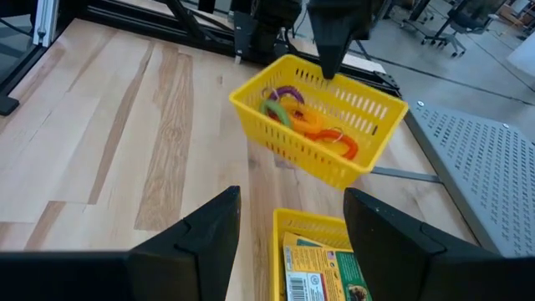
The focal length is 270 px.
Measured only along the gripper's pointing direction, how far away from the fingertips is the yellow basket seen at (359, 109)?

About 20.2cm

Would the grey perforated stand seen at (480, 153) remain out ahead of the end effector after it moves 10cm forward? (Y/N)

Y

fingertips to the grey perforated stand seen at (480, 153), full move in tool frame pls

Right: 25.4cm / down: 6.4cm / forward: 21.7cm

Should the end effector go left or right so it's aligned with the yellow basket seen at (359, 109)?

Right

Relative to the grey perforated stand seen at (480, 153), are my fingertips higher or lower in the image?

Lower

